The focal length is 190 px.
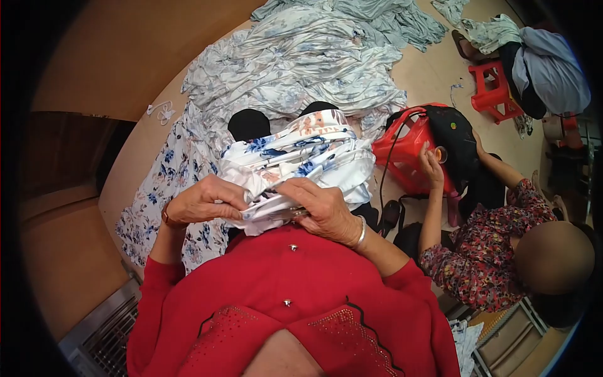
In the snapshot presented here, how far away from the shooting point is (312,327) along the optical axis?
0.138m

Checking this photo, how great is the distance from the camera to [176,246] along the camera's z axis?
0.788ft

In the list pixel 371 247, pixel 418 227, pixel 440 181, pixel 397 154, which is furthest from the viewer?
pixel 397 154

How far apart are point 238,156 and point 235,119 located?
0.118 meters

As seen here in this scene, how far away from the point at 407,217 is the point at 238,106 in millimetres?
886

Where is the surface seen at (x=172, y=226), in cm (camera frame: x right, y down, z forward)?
(-19.8, 4.6, 21.7)

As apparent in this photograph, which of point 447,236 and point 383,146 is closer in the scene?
point 447,236

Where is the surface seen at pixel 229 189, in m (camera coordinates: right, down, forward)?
(-0.106, -0.007, 0.231)

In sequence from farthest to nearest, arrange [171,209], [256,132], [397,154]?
[397,154] → [256,132] → [171,209]

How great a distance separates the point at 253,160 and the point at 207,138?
0.506m

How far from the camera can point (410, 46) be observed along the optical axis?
2.300 ft

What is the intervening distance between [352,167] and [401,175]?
0.471 meters

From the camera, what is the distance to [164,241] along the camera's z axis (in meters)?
0.218

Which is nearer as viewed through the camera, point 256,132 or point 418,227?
point 256,132

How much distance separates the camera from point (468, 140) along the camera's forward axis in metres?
0.422

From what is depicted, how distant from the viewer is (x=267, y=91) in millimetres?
619

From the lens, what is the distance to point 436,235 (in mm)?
463

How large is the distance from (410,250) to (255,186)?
491 millimetres

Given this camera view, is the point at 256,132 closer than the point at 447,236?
Yes

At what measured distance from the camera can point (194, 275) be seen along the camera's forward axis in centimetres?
18.6

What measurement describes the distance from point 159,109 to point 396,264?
123.9 centimetres

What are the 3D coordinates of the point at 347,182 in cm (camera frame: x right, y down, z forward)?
(6.5, -2.2, 35.4)

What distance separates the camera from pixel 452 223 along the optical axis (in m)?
0.839
